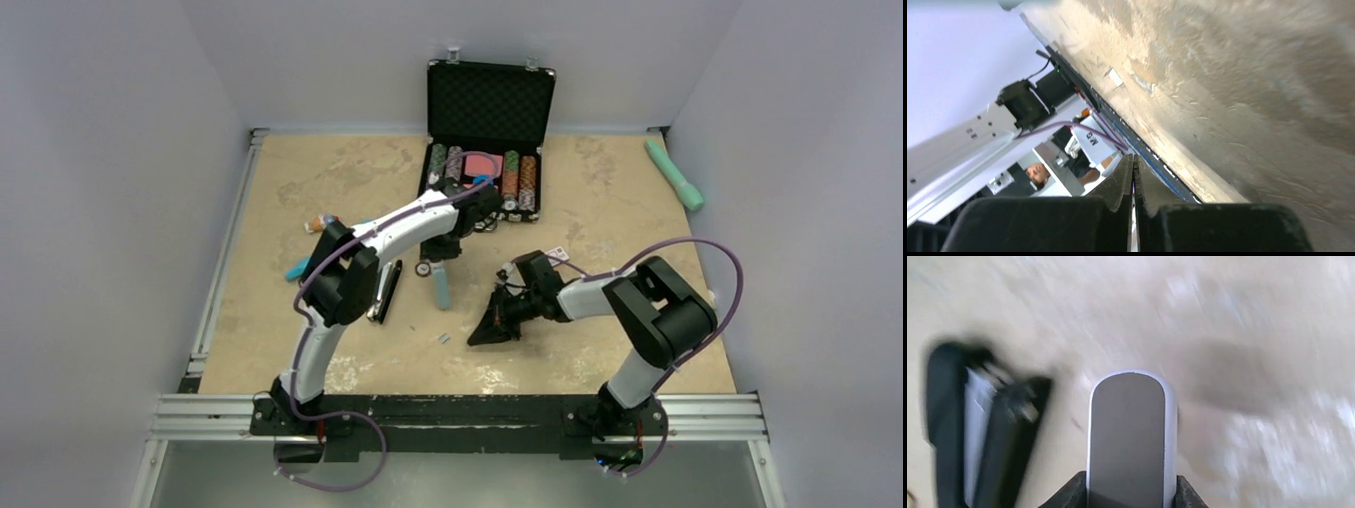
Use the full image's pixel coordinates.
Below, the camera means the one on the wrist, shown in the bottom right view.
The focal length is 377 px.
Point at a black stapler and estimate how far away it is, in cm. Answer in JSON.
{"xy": [981, 456], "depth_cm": 20.4}
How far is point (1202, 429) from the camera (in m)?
0.189
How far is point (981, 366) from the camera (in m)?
0.196
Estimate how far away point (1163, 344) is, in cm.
17.8
